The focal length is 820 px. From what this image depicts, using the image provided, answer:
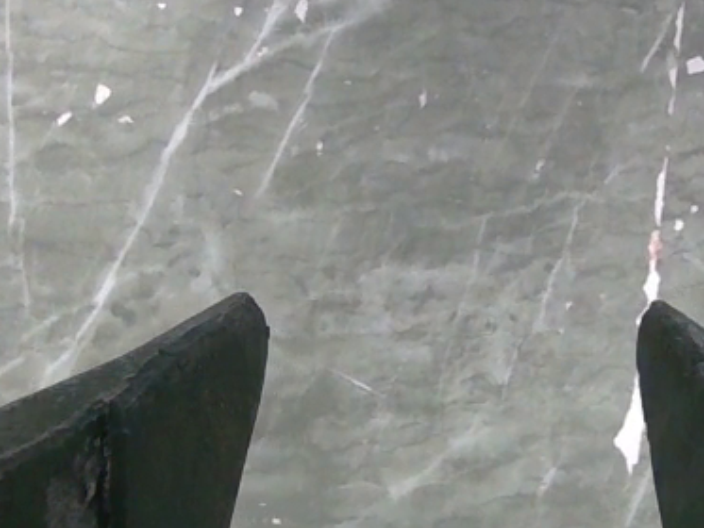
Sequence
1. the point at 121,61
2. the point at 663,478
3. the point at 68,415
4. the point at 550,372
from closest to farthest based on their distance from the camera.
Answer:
1. the point at 68,415
2. the point at 663,478
3. the point at 121,61
4. the point at 550,372

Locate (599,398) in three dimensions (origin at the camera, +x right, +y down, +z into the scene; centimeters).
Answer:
(9.0, 4.9, 28.8)

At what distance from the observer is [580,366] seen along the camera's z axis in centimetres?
28.6

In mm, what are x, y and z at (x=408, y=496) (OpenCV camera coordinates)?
(20, 79, 282)

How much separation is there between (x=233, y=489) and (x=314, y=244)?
0.464ft

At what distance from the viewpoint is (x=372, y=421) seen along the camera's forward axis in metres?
0.278

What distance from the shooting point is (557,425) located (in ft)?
0.939

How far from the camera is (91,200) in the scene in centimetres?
26.4

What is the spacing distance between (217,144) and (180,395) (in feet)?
0.540

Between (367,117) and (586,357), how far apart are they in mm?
115

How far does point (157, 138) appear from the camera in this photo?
0.265 metres

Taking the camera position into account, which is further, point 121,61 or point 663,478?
point 121,61

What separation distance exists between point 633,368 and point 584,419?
0.085 feet

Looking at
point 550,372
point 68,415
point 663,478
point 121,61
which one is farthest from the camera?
point 550,372

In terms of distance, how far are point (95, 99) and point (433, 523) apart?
17.7 cm

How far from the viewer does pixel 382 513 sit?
0.922 feet

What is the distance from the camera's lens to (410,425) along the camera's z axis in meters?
0.280

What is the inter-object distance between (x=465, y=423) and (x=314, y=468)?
2.07 inches

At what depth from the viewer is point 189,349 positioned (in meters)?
0.118

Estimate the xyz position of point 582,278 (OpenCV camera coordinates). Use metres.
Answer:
(0.083, 0.005, 0.284)

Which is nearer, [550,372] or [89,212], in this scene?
[89,212]

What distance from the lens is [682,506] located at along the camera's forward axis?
111 mm

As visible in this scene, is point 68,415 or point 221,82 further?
point 221,82
